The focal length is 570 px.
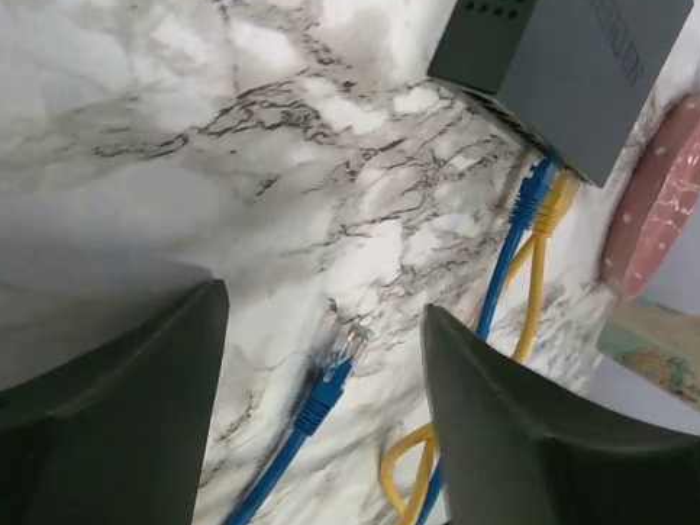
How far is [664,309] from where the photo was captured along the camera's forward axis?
0.597 m

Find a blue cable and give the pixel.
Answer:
(509,254)

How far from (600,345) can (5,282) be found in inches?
24.71

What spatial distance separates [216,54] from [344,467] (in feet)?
0.675

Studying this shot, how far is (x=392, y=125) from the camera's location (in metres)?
0.179

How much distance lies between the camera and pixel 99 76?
0.104 m

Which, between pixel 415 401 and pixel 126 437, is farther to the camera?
pixel 415 401

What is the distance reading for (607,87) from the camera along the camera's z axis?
0.234m

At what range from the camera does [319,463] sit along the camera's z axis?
24.6 centimetres

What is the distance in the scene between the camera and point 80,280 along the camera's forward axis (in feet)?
0.395

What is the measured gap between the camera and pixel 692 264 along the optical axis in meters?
0.661

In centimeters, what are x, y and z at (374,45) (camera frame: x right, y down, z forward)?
(0.7, -6.0, 15.6)

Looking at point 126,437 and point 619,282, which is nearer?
point 126,437

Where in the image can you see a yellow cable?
(539, 260)

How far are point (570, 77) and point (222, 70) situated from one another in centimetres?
13.4

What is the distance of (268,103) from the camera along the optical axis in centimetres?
13.7

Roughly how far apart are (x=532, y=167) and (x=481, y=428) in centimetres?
18.1

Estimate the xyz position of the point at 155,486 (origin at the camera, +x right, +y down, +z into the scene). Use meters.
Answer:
(-0.034, 0.039, 0.099)

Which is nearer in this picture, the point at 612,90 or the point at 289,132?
the point at 289,132
